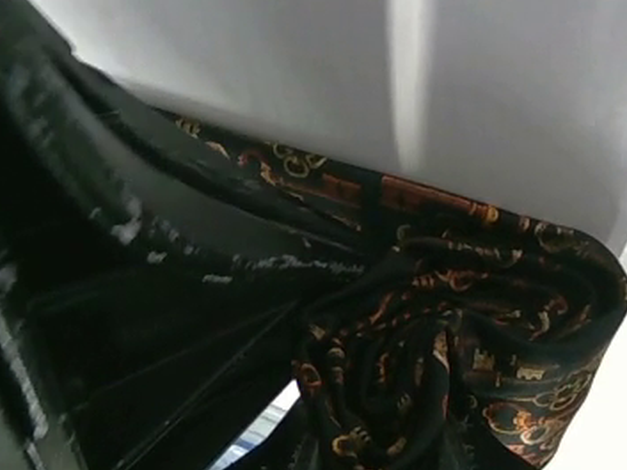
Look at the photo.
<question>From where this photo was taken, how far away is point (441, 220)?</question>
<answer>~5.6 inches</answer>
<question>Which of these is closer to the viewer: point (375, 210) or point (25, 369)?</question>
<answer>point (25, 369)</answer>
<question>Checking: how far is point (349, 55) from my camera right now?</question>
<answer>~5.2 inches</answer>
<question>Checking: how far is point (80, 462) from point (25, 369)?</question>
<answer>~1.1 inches</answer>
<question>Find the depth of point (89, 341).</question>
<answer>~4.2 inches</answer>
<question>What distance is point (345, 0) from the camera at?</question>
<answer>~4.8 inches</answer>
<question>What depth does the camera see point (80, 462) at?</question>
<answer>~4.4 inches</answer>
